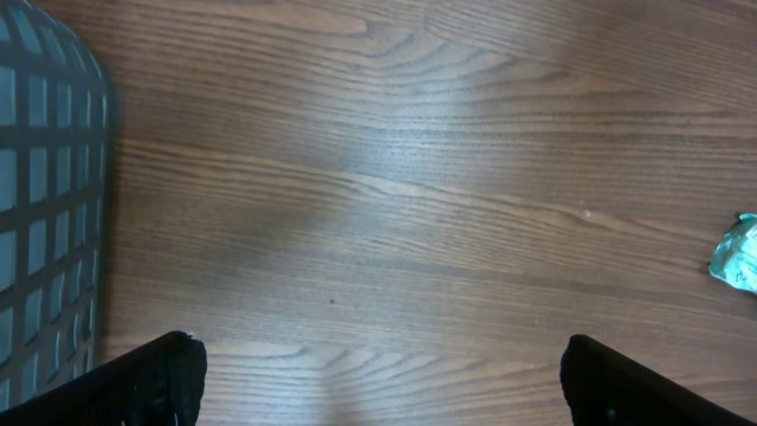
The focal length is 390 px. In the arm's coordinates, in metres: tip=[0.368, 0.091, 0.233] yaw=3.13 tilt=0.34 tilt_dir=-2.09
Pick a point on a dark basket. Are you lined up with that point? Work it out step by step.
Dark basket: pixel (49, 178)
Spot straight below the gripper: (331, 207)
Error right in the picture: about -0.150 m
Error up in the picture: about 0.033 m
Picture right, in the arm's axes = (cos(yaw), sin(yaw)) = (cos(3.13), sin(3.13)) = (-1.000, 0.012)
Picture up, in the arm's axes = (-sin(yaw), cos(yaw)) = (-0.012, -1.000)
Move = error right * picture right + error up * picture up = -0.150 * (-1.000, 0.012) + 0.033 * (-0.012, -1.000) = (0.150, -0.035) m
New position = tip + move = (0.368, 0.091) + (0.150, -0.035) = (0.518, 0.056) m
Length of the move = sqrt(0.150^2 + (-0.035)^2) = 0.154 m
Lined up (within 0.02 m)? 0.154 >= 0.02, so no
